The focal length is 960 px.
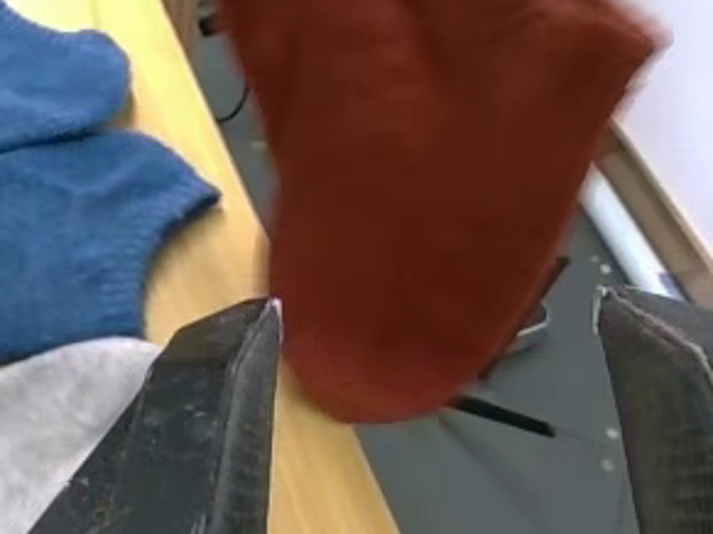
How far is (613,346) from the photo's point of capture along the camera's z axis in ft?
0.332

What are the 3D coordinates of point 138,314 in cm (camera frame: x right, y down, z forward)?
(-7.3, 1.6, 32.3)

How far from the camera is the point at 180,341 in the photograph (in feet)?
0.283

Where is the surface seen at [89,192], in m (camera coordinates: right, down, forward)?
(-0.099, -0.028, 0.355)

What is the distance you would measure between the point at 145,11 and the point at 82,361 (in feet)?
0.657

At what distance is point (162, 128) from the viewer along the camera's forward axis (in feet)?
1.282

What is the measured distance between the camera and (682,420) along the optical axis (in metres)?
0.080

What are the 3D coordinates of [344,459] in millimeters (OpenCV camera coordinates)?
(-4, 61, 307)

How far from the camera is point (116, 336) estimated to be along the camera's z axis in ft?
1.049

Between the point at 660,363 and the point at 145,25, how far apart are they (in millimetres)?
387

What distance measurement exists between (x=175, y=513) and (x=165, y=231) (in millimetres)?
290

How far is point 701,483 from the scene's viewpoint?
0.246 ft

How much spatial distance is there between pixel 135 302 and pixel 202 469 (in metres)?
0.264

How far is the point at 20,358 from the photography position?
0.311 meters

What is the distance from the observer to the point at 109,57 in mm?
401

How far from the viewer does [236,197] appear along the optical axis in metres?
0.376
